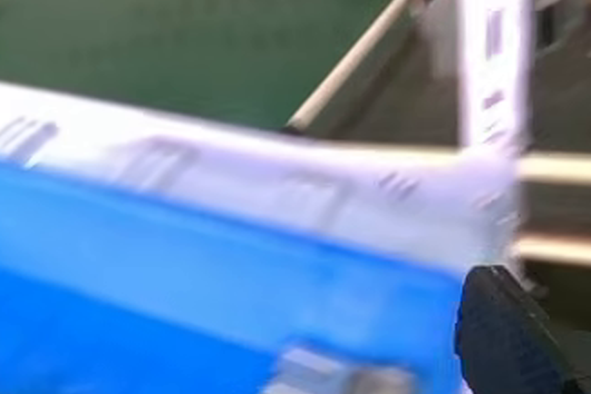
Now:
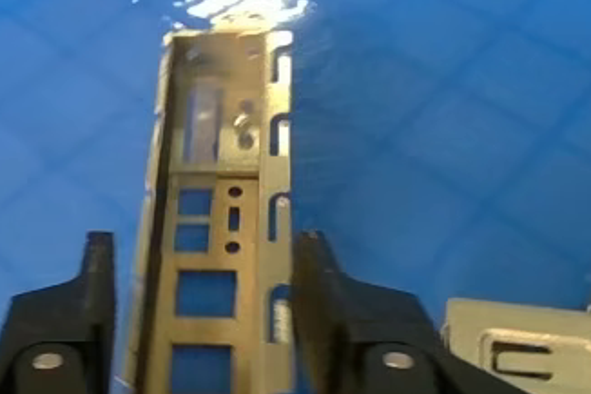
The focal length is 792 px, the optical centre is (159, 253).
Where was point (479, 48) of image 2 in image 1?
[126, 383]
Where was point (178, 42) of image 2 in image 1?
out of view
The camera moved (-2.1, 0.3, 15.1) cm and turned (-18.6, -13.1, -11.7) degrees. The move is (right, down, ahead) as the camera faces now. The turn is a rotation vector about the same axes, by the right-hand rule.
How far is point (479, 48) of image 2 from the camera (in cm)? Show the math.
Match in image 1: (126, 383)
Lens distortion: small
Corrected for the turn = (126, 383) rotated by (18.6, 13.1, 11.7) degrees = (310, 134)
Disparity in x = 310 − 479 = -169 px
Pixels from centre = 310 − 159 = 151 px
Depth = (focal length × move right − pixels from centre × move ahead) ÷ disparity = (792 × (-2.1) − 151 × 15.1) ÷ (-169) = (-1663.2 − 2280.1) ÷ (-169) = -3943.3 ÷ (-169) = 23.3 cm
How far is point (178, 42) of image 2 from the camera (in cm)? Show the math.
Match in image 1: out of view, so can't triangulate
Depth ≈ 21.8 cm
